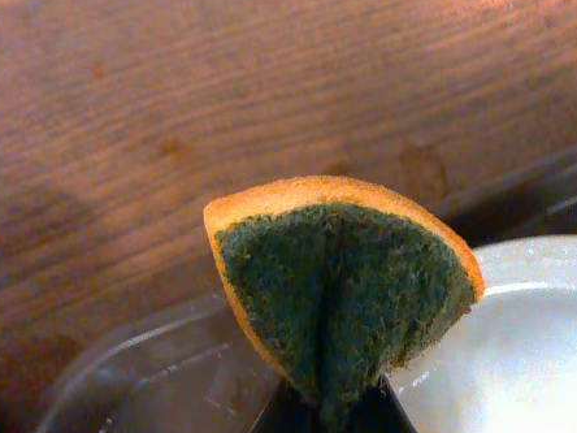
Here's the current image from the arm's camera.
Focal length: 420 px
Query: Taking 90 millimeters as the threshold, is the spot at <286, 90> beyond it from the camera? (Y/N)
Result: Y
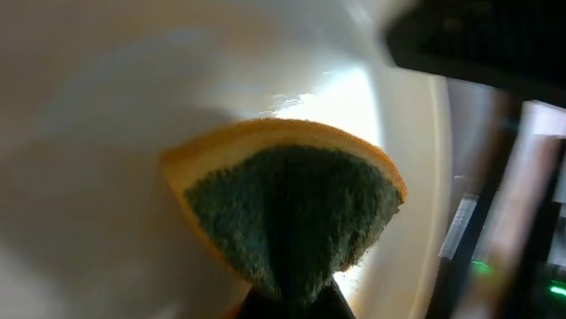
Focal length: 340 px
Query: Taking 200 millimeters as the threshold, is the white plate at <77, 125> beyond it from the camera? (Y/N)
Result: N
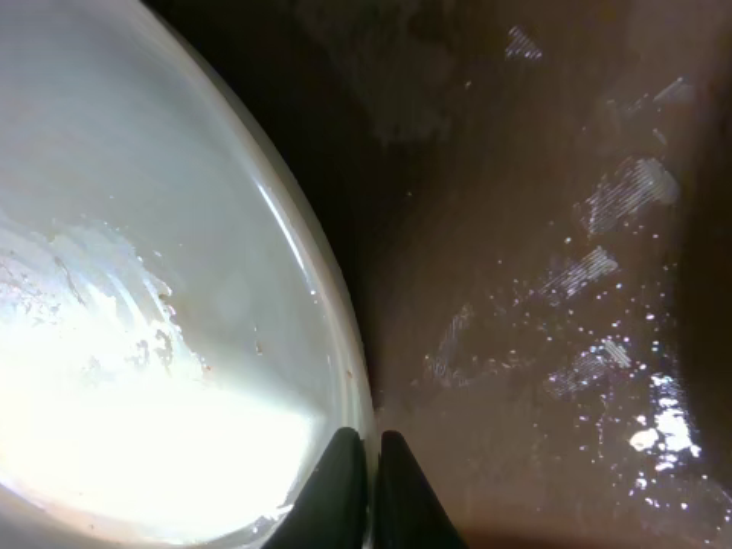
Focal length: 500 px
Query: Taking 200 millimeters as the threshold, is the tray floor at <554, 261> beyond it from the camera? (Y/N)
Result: N
